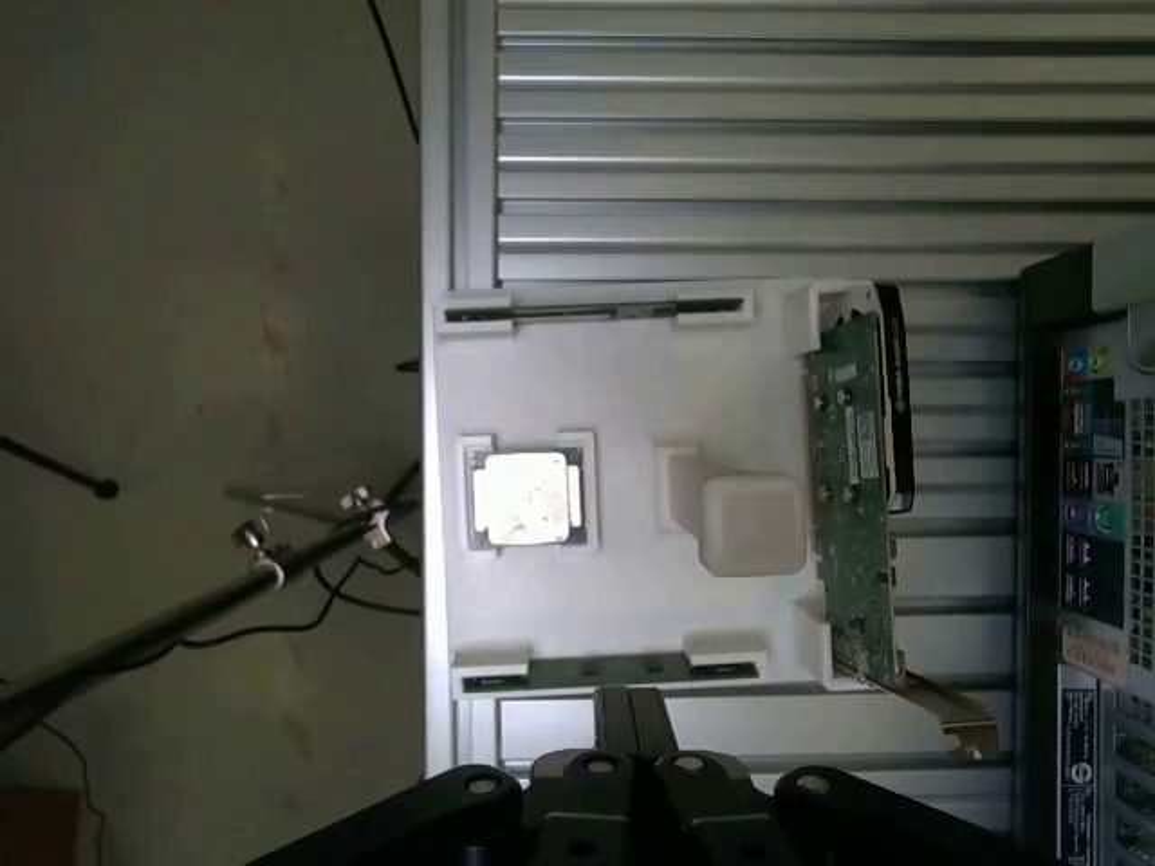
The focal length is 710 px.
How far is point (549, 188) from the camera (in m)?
0.352
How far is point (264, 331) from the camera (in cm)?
121.5
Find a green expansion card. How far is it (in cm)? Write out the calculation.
Position in the image: (843, 370)
Edges: (840, 324), (863, 676)
Span in the image = √((863 - 840)² + (676 - 324)²) = 353 px
Physical span ≈ 14.8 cm
Depth = focal length × physical span / span in the image = 710 × 14.8 / 353 = 29.8 cm
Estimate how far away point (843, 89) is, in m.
0.353
